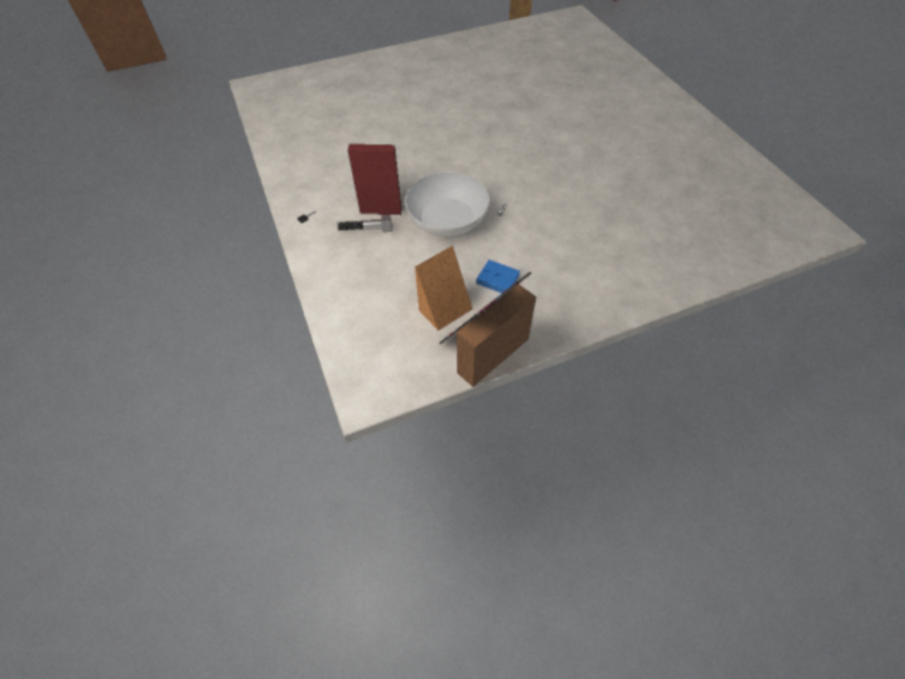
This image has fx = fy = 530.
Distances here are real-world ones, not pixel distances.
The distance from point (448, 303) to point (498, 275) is 13 cm.
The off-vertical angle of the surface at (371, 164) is 0°.
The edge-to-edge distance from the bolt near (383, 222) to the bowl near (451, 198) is 3 cm.
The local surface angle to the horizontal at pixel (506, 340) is 90°.
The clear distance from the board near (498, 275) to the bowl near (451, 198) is 8 cm.
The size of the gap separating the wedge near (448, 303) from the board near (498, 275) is 4 cm.
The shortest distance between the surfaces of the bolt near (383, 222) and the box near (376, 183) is 2 cm.
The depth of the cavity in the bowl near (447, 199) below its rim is 5 cm.
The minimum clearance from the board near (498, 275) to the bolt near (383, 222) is 21 cm.
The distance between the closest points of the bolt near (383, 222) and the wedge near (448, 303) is 19 cm.
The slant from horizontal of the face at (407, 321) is 0°.
